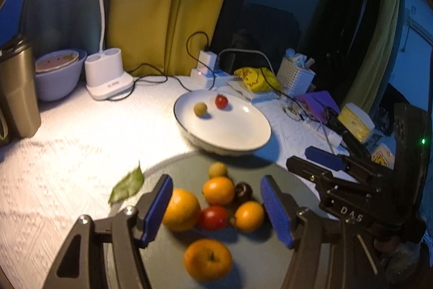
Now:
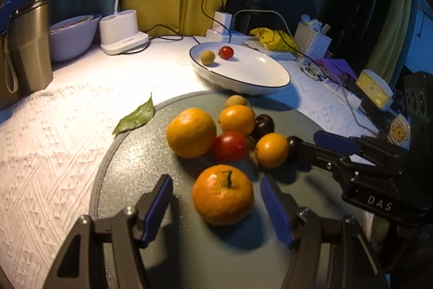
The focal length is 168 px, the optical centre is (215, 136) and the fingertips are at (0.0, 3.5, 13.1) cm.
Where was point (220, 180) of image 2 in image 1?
[205, 255]
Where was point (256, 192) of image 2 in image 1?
[236, 255]
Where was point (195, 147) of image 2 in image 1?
[184, 225]
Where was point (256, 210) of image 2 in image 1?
[236, 266]
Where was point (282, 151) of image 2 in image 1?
[257, 218]
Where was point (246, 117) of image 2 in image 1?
[226, 191]
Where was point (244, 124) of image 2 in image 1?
[225, 197]
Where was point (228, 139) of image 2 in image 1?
[211, 214]
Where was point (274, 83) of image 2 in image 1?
[255, 143]
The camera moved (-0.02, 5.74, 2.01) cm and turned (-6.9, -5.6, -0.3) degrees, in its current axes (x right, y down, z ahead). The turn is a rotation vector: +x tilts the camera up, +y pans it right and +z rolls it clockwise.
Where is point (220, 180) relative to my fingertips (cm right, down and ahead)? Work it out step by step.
Match in image 1: (205, 255)
Lens distortion: too large to triangulate
Depth ≈ 10.6 cm
Right of the camera = (x - centre x) · depth / focal length = (220 - 215) · 10.6 / 168 = 0.3 cm
Down from the camera = (y - centre y) · depth / focal length = (180 - 136) · 10.6 / 168 = 2.8 cm
From the fingertips = (right, down, depth) - fingertips = (0.3, 2.8, 10.6) - (0.0, 3.5, 13.1) = (0.3, -0.7, -2.5) cm
Would the fingertips close on that exact spot? maybe
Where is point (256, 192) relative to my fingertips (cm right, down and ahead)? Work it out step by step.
Match in image 1: (236, 255)
Lens distortion: too large to triangulate
Depth ≈ 14.2 cm
Right of the camera ≈ 3.7 cm
Down from the camera ≈ 5.1 cm
From the fingertips = (right, down, depth) - fingertips = (3.7, 5.1, 14.2) - (0.0, 3.5, 13.1) = (3.7, 1.6, 1.1) cm
Would the fingertips close on that exact spot? no
